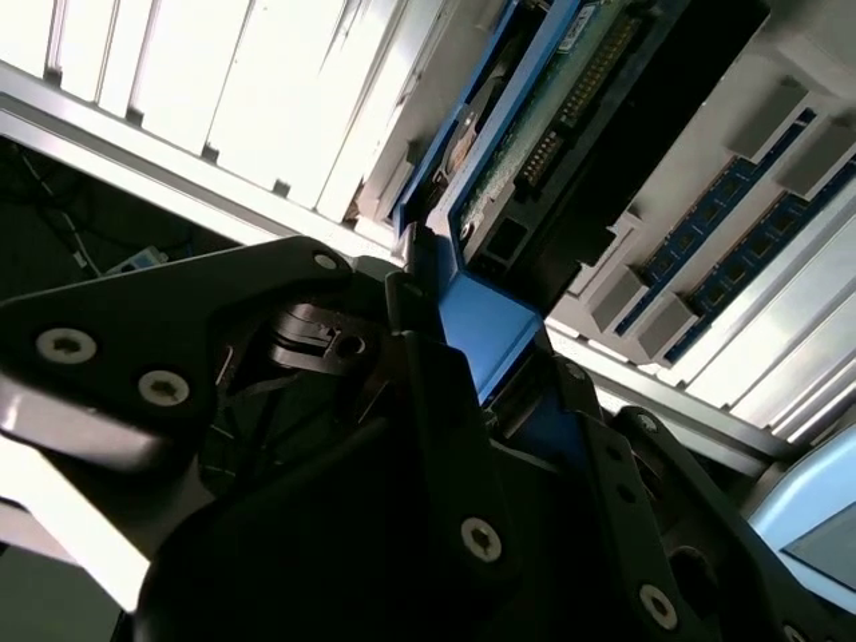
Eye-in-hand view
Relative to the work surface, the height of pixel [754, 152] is 1in.
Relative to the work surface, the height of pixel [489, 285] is 7in.
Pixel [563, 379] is 7in above the work surface.
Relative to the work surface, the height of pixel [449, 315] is 7in.
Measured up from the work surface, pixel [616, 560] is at 9in.
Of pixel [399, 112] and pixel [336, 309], pixel [336, 309] is higher.
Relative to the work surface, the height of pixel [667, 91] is 7in.
